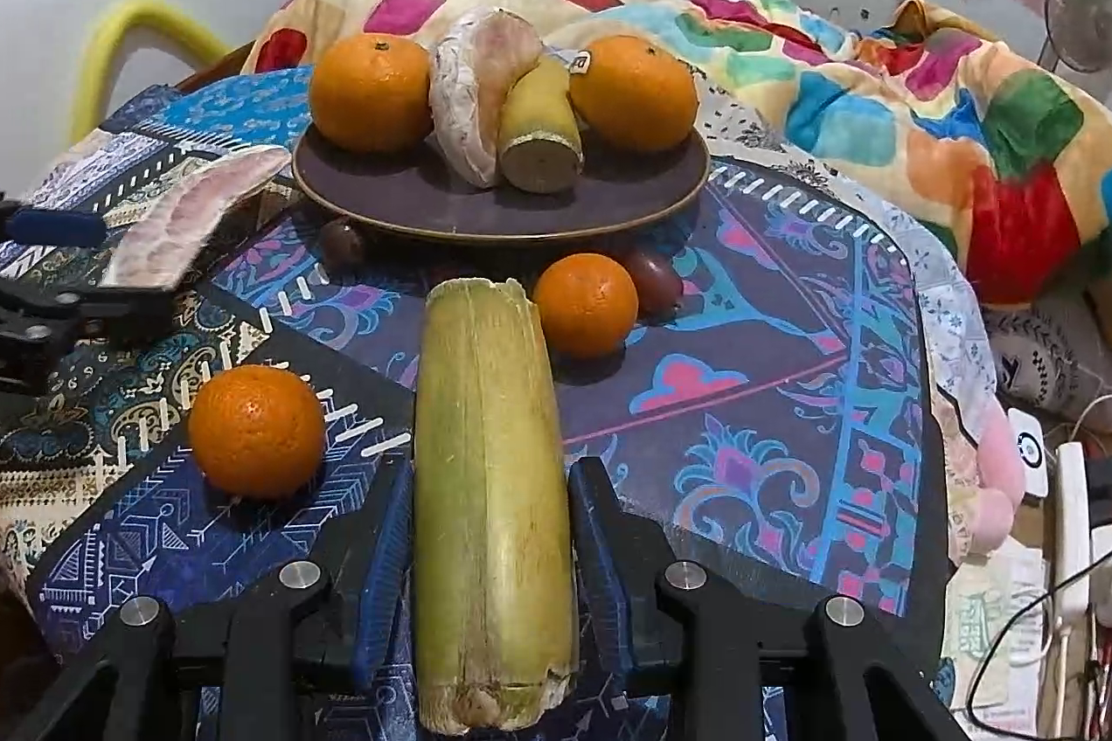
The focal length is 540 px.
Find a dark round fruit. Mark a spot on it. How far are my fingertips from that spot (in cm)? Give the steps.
Where the fingertips would meet: at (490, 493), depth ≈ 12.9 cm
Dark round fruit: at (658, 282), depth ≈ 17.7 cm
Forward = object depth − fingertip depth = 17.7 − 12.9 = 4.8 cm
Right of the fingertips ≈ 5.8 cm
Down from the fingertips ≈ -5.7 cm
Distance = √(forward² + right² + down²) = √(4.8² + 5.8² + (-5.7)²) = 9.4 cm
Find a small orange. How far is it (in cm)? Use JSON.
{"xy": [255, 420], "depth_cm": 12.0}
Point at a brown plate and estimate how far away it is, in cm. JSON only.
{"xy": [624, 191], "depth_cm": 22.1}
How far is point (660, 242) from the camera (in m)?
0.21
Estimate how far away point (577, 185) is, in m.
0.23
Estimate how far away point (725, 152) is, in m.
0.26
